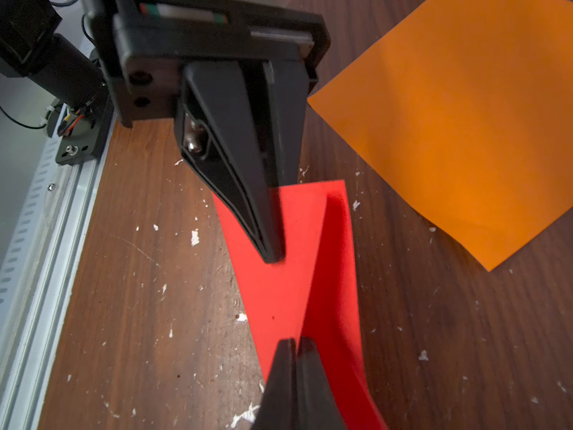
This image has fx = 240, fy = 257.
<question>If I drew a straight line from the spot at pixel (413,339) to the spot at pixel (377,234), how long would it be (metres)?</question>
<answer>0.065 m</answer>
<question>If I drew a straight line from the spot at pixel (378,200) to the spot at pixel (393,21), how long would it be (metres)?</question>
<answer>0.175 m</answer>
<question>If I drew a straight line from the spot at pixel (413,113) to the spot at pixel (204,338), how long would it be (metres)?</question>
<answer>0.234 m</answer>
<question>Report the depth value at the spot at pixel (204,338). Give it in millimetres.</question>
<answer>185 mm</answer>
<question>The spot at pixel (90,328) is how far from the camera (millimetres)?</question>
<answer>221 mm</answer>
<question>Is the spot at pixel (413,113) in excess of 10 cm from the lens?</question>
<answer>Yes</answer>
